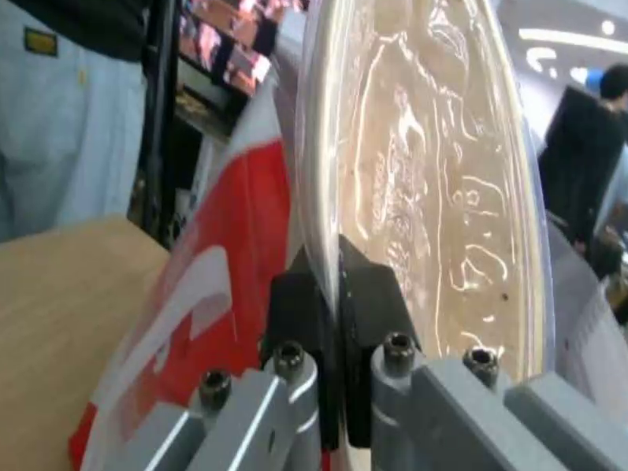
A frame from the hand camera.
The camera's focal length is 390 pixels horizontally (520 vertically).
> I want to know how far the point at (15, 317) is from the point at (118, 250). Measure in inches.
6.3 inches
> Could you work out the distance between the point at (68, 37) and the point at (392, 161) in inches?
27.5 inches
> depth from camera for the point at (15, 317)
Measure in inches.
14.6 inches
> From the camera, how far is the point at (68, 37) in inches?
25.6 inches
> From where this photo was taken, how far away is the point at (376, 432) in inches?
3.8 inches
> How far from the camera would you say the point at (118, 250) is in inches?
20.5 inches
